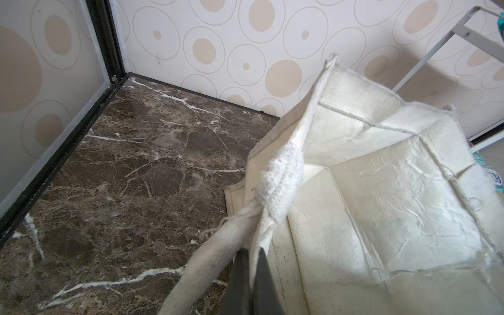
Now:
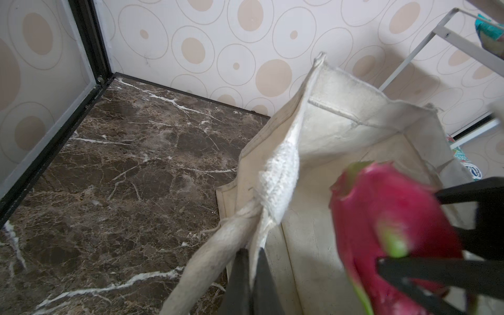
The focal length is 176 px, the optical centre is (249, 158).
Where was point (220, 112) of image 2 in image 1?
[229, 112]
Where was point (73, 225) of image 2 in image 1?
[87, 219]
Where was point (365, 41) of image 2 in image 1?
[379, 41]
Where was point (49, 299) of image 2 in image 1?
[65, 289]
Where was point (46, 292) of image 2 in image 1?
[62, 283]
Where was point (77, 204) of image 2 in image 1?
[92, 199]
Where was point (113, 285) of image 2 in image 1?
[124, 279]
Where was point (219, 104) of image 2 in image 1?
[229, 104]
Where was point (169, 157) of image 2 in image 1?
[179, 156]
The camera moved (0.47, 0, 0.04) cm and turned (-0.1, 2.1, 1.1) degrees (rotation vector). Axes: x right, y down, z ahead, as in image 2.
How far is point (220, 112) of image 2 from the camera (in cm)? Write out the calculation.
Same point in image 1: (229, 112)
Lens distortion: small
Corrected for the turn = (229, 112) rotated by (0.1, -2.1, -1.1) degrees = (222, 112)
Disparity in x = 222 - 220 = 2 px, too small to triangulate
Depth by eye: about 49.3 cm
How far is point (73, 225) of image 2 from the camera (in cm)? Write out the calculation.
Same point in image 1: (87, 219)
Lens distortion: small
Corrected for the turn = (87, 219) rotated by (0.1, -2.1, -1.1) degrees = (76, 224)
Disparity in x = 76 - 73 = 3 px, too small to triangulate
Depth by eye: about 25.2 cm
